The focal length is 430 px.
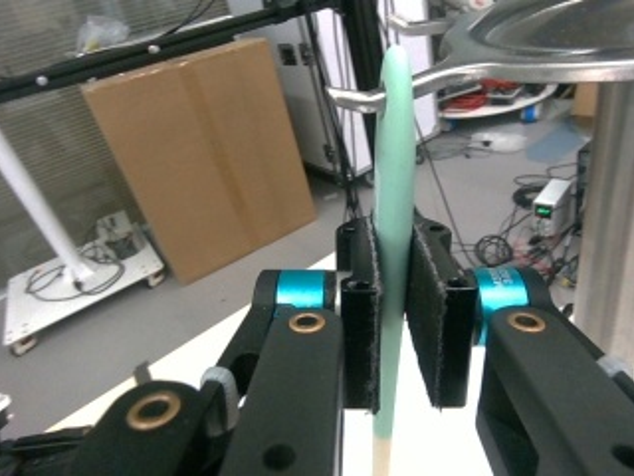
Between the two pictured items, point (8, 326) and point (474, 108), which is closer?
point (8, 326)

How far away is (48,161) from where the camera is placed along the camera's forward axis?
213.8 cm

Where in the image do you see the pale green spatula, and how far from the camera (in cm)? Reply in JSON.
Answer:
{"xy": [393, 179], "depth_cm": 8.9}

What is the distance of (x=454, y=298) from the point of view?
75 mm

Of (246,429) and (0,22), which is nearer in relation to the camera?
(246,429)

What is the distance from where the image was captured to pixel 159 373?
2.018ft

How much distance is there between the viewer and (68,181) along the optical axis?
2.21 m

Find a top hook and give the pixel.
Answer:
(361, 96)

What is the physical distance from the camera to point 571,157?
2242mm

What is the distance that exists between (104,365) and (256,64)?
1.37m

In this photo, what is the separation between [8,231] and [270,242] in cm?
128.3

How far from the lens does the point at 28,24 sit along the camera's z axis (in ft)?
6.43

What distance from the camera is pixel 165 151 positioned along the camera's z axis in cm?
179.9

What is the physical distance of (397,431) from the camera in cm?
43.8

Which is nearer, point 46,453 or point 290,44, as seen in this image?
point 46,453

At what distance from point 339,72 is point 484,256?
92.4 centimetres

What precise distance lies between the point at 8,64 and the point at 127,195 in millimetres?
756

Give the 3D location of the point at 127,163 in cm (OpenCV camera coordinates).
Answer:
(-74.3, -29.4, 174.6)

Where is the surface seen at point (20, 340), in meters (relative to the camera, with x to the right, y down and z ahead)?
(-1.223, 0.423, 1.855)
